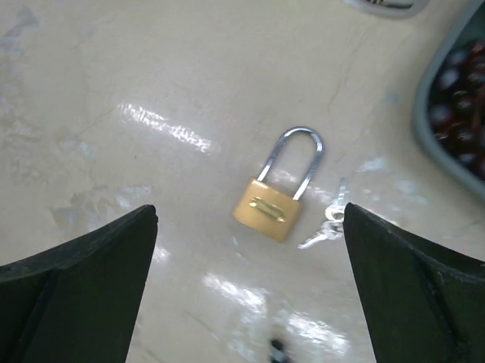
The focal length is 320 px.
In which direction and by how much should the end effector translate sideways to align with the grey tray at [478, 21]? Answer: 0.216 m right
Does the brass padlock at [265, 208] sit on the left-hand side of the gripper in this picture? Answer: nope
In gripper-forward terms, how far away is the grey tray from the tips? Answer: 0.222 m
